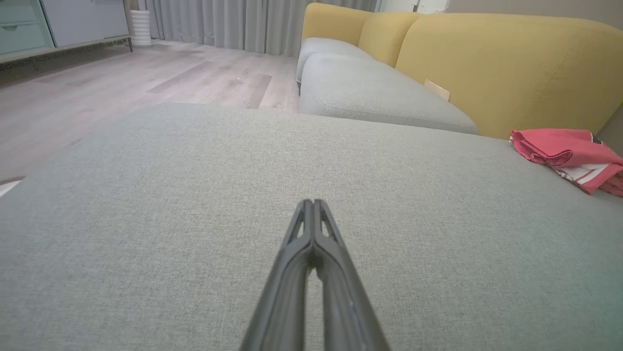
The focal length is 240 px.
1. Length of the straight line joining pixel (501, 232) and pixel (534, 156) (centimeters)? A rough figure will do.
The actual distance between pixel (501, 232) and pixel (534, 156) is close to 29 centimeters.
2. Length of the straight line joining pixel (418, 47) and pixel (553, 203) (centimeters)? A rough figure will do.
The actual distance between pixel (418, 47) and pixel (553, 203) is close to 131 centimeters.
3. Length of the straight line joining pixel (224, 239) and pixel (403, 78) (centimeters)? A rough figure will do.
The actual distance between pixel (224, 239) and pixel (403, 78) is close to 113 centimeters.
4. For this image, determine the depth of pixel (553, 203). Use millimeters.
Seen from the camera, pixel (553, 203) lies at a depth of 318 millimeters.
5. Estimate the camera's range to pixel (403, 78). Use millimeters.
Pixel (403, 78) is at a depth of 1073 millimeters.
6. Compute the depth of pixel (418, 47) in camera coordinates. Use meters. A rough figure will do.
Seen from the camera, pixel (418, 47) lies at a depth of 1.32 meters.
